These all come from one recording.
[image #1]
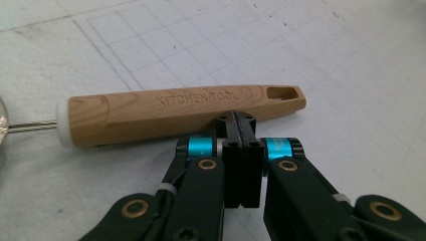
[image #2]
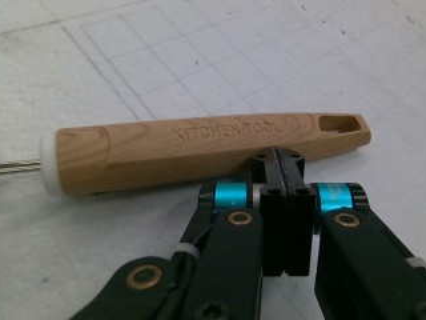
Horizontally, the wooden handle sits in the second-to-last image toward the left.
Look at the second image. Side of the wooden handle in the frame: left.
